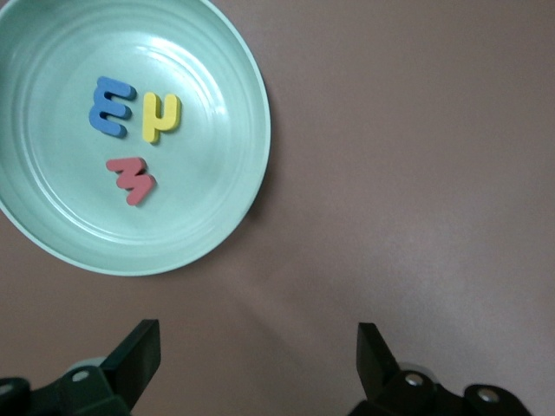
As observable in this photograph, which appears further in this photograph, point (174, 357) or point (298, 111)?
point (174, 357)

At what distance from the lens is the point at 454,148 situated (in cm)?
24.9

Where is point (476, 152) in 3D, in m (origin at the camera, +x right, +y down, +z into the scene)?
(0.147, -0.045, 0.250)

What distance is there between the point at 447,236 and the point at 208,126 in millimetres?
199

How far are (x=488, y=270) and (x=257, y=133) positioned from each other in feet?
0.691

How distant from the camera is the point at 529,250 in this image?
0.262m

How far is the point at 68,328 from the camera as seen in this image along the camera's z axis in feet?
0.893

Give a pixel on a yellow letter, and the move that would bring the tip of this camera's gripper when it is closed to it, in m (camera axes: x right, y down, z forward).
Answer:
(151, 118), offset (-0.079, -0.127, 0.069)

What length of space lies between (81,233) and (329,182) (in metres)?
0.189

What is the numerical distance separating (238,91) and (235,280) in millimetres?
142

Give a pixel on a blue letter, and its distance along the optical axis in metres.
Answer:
[110,107], 0.233 metres

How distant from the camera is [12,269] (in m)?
0.264

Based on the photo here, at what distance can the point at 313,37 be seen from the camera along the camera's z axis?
23.6 cm

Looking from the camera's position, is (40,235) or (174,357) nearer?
(40,235)

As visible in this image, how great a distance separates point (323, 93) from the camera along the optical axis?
0.243 m

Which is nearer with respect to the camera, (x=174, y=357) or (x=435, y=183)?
(x=435, y=183)

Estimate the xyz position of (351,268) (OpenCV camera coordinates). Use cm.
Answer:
(5.6, 4.4, 26.4)

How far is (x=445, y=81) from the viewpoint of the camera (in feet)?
0.792

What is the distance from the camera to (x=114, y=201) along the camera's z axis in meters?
0.250
